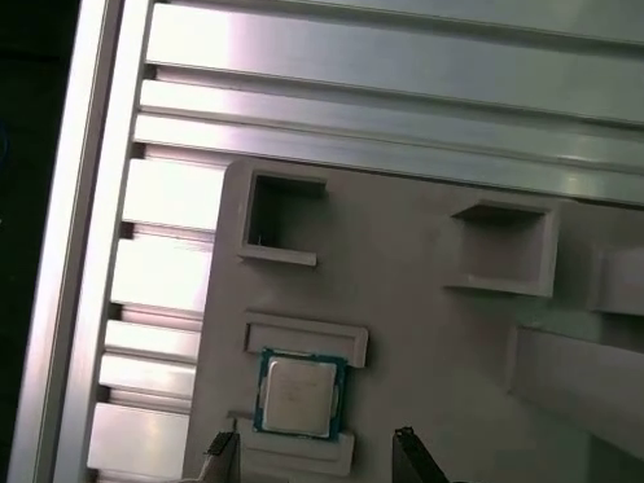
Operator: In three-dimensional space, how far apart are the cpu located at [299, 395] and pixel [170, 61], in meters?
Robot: It comes to 0.173 meters.
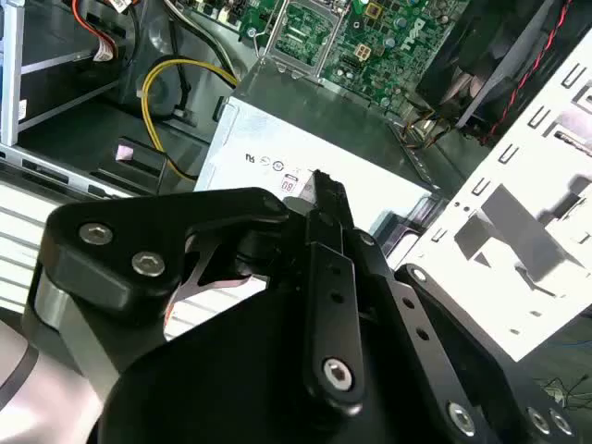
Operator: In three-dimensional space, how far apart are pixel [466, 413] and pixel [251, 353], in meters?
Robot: It comes to 0.040 meters.
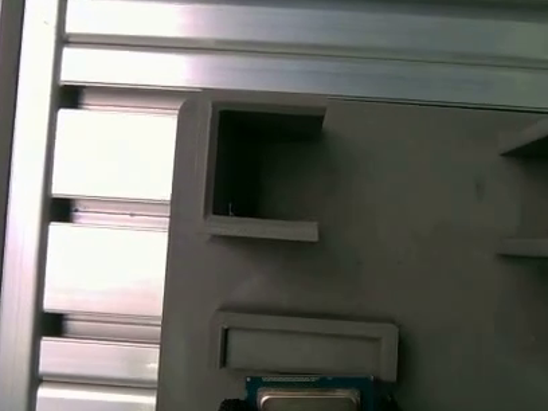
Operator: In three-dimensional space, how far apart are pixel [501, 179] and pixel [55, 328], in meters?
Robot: It comes to 0.163 meters.
